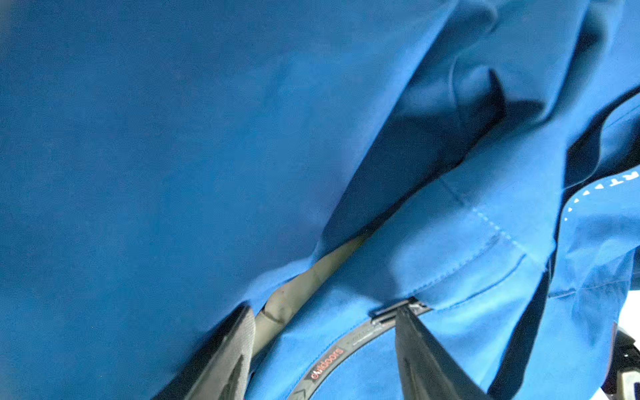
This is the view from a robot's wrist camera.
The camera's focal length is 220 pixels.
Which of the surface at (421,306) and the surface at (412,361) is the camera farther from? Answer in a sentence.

I think the surface at (421,306).

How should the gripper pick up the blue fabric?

Pinch a raised fold firmly and lift slowly so the cloth doesn't slip or snag.

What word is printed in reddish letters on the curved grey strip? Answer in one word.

Outdoors

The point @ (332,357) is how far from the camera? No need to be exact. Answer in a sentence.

The depth is 11 centimeters.

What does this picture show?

Two dark gripper fingers are close to crumpled blue fabric with stitched seams and a grey strip with lettering, with a bit of beige material showing between the folds.

